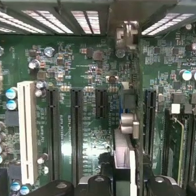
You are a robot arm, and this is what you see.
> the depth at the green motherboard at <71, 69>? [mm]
About 190 mm.
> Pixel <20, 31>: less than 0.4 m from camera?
yes
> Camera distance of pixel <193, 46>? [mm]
Roughly 172 mm from the viewpoint.
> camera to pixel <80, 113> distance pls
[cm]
It's 19 cm away.
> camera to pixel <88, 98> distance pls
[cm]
Approximately 19 cm.
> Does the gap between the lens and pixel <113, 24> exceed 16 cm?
no
